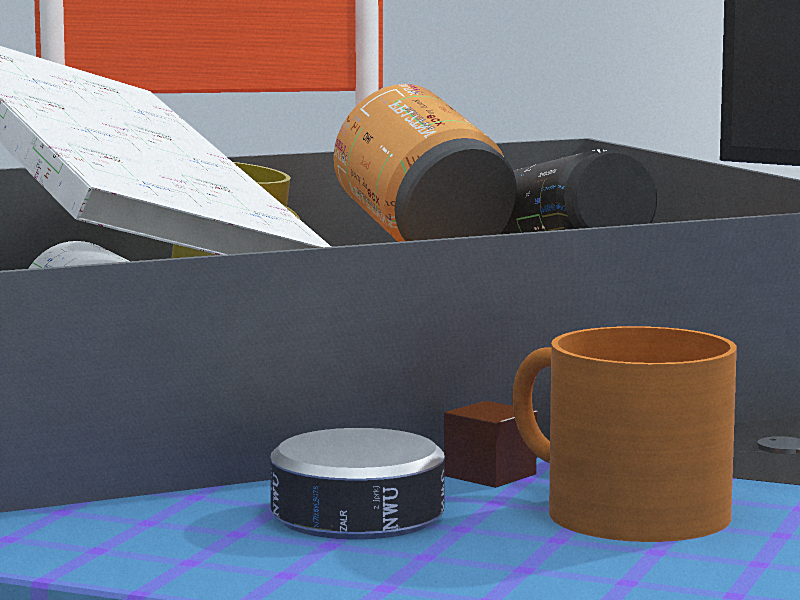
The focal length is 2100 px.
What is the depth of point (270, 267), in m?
1.074
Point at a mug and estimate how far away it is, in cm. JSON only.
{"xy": [635, 431], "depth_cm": 98.0}
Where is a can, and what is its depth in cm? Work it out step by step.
Location: (357, 483)
Edges: (270, 483), (443, 483)
Span in pixels = 443 - 270 = 173 px
True span ~ 8.3 cm
Distance = focal length * true span / span in pixels = 2100 * 8.3 / 173 = 100.8 cm
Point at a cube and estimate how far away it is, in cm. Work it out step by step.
Location: (486, 445)
Edges: (444, 444), (525, 444)
Span in pixels = 525 - 444 = 81 px
True span ~ 4.2 cm
Distance = focal length * true span / span in pixels = 2100 * 4.2 / 81 = 108.9 cm
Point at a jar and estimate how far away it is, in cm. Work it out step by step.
Location: (423, 167)
Edges: (378, 222), (471, 124)
Span in pixels = sqrt((471 - 378)**2 + (222 - 124)**2) = 135 px
True span ~ 8.6 cm
Distance = focal length * true span / span in pixels = 2100 * 8.6 / 135 = 133.8 cm
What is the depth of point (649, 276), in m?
1.172
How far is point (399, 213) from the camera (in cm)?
131.3
